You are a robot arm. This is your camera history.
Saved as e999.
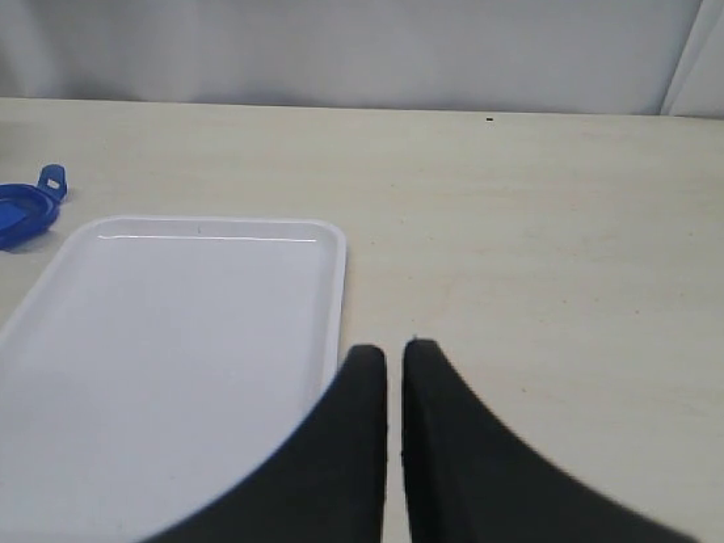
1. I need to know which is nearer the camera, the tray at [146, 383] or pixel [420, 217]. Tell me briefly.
I'd say the tray at [146, 383].
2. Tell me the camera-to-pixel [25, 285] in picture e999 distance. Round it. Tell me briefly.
That's 45 cm.
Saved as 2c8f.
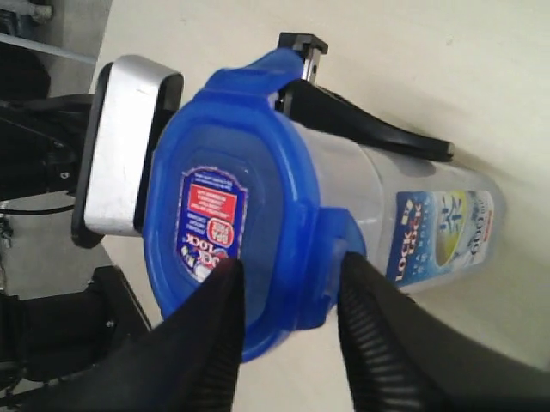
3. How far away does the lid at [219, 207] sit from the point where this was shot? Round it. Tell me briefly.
Approximately 12 cm.
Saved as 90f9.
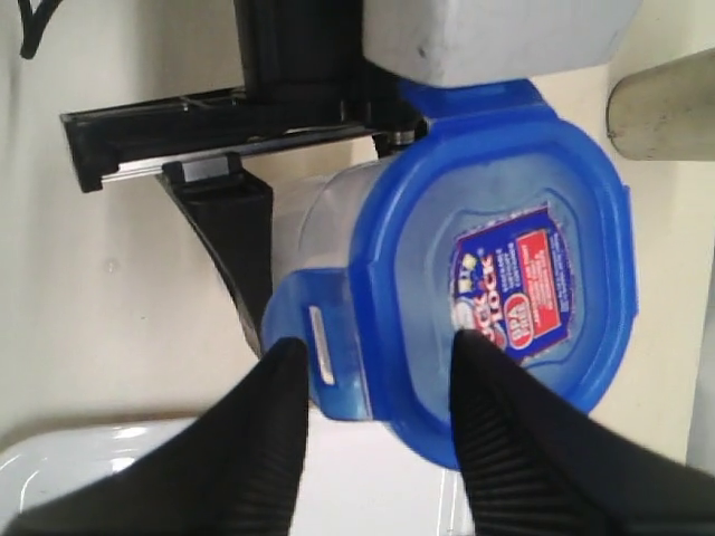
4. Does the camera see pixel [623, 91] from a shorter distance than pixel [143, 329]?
no
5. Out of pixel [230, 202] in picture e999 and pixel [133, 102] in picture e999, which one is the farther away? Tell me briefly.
Pixel [133, 102] in picture e999 is the farther one.
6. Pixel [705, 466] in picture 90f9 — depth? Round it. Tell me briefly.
I'd say 49 cm.
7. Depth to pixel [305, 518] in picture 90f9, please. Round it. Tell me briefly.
About 31 cm.
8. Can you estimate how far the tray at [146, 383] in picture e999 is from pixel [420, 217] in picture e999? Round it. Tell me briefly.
About 25 cm apart.
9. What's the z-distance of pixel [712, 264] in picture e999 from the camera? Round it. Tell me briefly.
Somewhere near 48 cm.
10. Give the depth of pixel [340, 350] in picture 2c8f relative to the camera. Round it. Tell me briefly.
Pixel [340, 350] in picture 2c8f sits about 10 cm away.
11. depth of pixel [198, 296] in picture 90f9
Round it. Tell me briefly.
The camera is 27 cm from pixel [198, 296] in picture 90f9.
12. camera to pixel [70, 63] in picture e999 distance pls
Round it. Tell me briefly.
Estimated at 73 cm.
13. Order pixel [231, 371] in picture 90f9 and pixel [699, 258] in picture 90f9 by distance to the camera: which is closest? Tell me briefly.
The nearer one is pixel [231, 371] in picture 90f9.
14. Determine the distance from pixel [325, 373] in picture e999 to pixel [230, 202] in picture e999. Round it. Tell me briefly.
Looks like 23 cm.
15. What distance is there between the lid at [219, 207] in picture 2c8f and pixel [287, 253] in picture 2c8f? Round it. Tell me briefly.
Looks like 3 cm.
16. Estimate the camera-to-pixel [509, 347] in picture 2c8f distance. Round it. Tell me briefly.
Roughly 23 cm from the viewpoint.
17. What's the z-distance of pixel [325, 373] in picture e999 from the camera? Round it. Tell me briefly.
Somewhere near 38 cm.
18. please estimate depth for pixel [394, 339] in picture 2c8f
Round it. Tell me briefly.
Estimated at 7 cm.
